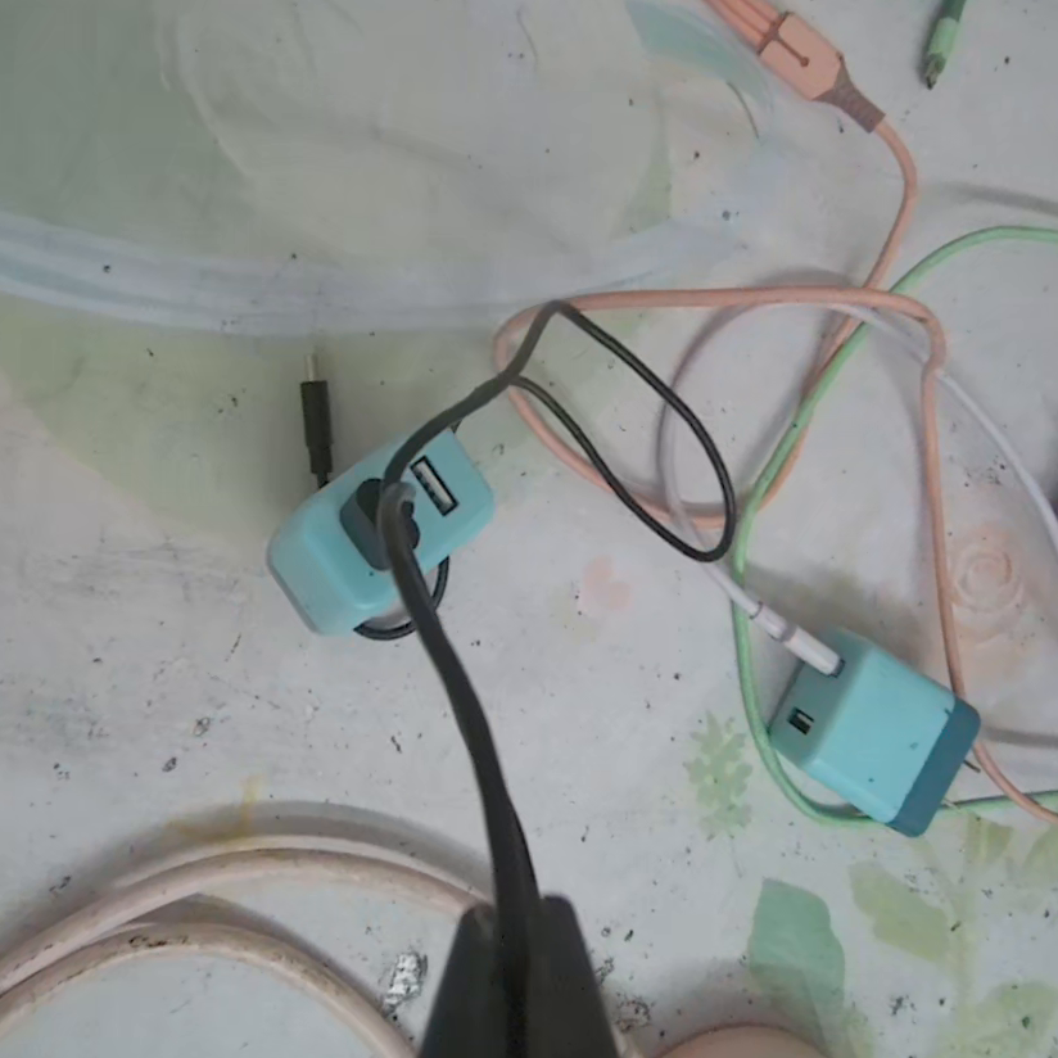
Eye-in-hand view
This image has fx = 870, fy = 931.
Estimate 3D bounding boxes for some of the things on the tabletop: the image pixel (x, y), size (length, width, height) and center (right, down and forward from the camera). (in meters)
- blue charger: [884, 736]; [0.048, 0.040, 0.030]; [0.099, 0.054, 0.264] m

